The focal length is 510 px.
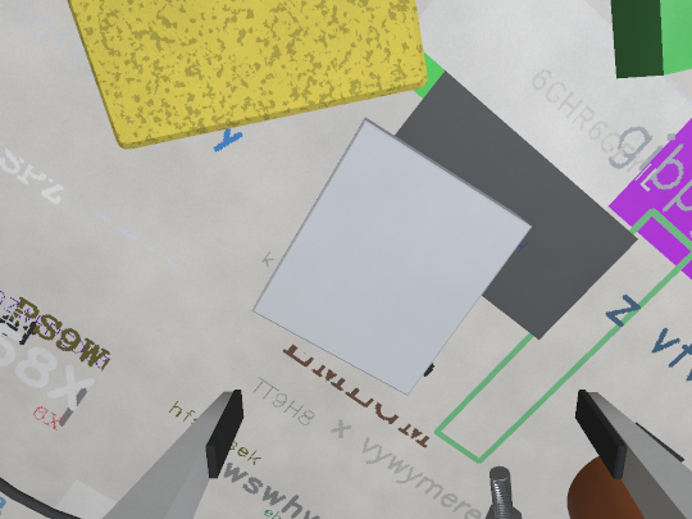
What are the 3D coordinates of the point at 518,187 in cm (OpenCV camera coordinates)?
(7.2, -3.0, 20.8)

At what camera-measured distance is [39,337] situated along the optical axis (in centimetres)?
24.1

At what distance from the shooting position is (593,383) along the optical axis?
0.233 m

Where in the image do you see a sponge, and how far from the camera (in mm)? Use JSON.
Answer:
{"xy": [240, 36], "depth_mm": 162}

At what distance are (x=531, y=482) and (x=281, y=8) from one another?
0.240 metres

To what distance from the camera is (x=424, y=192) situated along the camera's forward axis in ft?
0.612

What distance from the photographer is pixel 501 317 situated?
22.6cm

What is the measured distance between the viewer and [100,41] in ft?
0.540

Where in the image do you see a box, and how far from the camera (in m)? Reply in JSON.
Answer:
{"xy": [390, 259], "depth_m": 0.195}

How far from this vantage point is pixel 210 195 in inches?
8.51

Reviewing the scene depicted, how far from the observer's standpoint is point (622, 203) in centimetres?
20.7

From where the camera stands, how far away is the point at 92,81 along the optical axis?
0.672 feet

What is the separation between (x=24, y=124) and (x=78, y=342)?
9.6cm

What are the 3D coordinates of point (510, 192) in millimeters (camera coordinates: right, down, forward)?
(69, -28, 208)

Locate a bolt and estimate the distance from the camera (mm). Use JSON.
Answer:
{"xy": [501, 508], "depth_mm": 244}
